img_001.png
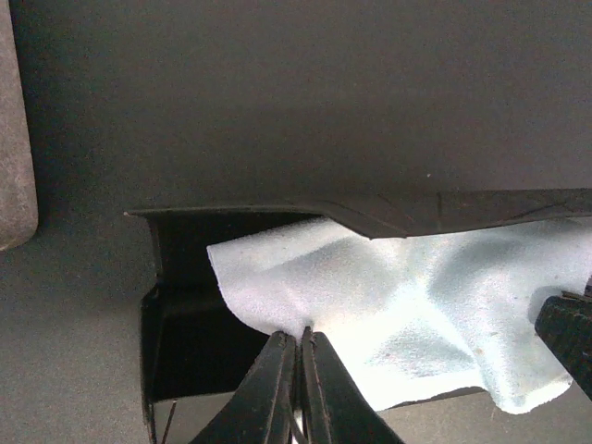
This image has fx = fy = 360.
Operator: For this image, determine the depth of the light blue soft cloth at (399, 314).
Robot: 4.5 inches.
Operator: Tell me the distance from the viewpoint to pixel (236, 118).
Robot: Roughly 5.4 inches.
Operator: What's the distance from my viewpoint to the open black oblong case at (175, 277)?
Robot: About 5.2 inches from the camera.
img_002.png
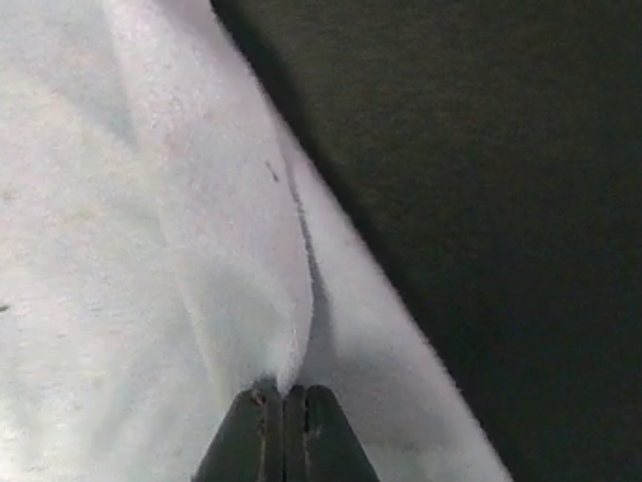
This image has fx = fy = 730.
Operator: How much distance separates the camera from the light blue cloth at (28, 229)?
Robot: It's about 3.9 inches away.
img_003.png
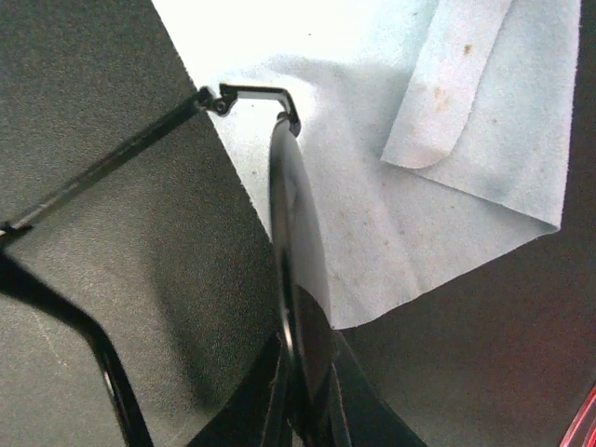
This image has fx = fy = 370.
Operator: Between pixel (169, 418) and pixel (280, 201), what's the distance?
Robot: About 2.7 inches apart.
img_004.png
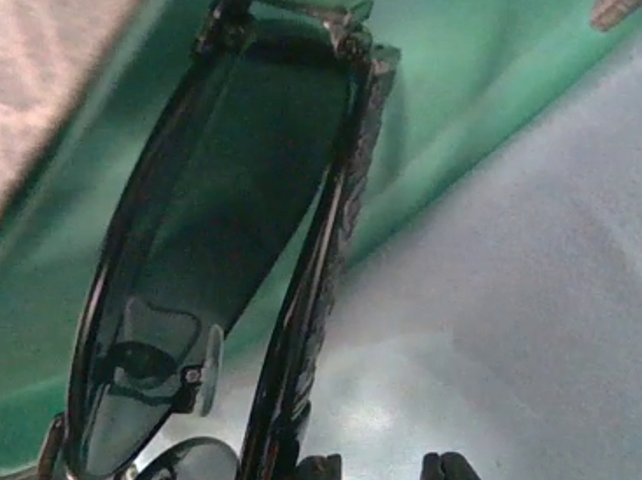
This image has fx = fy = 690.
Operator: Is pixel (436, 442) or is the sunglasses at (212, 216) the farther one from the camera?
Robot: The farther one is pixel (436, 442).
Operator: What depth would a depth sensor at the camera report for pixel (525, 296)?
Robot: It's roughly 4.4 inches from the lens.
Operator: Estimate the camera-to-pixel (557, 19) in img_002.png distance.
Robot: 3.6 inches from the camera.
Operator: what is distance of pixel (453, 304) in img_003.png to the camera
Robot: 3.9 inches, roughly.
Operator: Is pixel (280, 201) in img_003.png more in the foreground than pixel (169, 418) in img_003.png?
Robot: yes
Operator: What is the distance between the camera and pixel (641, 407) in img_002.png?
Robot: Its depth is about 3.9 inches.
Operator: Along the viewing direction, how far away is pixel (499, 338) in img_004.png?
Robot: The camera is 4.5 inches from pixel (499, 338) in img_004.png.
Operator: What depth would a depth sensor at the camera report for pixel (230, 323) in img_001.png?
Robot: The depth is 5.1 inches.
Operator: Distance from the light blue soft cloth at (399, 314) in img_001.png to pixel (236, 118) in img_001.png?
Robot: approx 3.6 inches
